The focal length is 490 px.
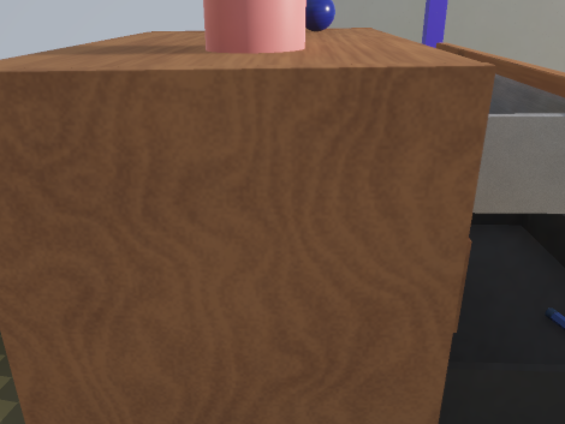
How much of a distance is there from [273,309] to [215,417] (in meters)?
0.10

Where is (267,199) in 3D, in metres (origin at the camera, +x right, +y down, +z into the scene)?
(-0.009, -0.007, 0.286)

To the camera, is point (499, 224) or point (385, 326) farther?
point (499, 224)

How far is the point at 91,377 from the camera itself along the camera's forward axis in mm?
341

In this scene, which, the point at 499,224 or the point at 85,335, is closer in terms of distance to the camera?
the point at 85,335

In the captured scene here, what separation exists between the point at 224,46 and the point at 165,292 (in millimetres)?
176

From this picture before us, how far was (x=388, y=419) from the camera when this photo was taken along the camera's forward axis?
1.141ft

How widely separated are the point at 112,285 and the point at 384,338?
7.00 inches

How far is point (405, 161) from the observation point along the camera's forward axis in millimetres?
276

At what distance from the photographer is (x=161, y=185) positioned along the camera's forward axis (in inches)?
11.18

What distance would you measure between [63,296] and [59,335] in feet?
0.11

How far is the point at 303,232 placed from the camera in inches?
11.56

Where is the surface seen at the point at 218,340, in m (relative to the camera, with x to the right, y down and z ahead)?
(-0.043, 0.085, 0.326)

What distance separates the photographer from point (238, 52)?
0.35m

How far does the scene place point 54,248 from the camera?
0.30 m

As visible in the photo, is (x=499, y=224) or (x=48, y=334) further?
(x=499, y=224)

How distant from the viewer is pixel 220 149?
0.902 ft
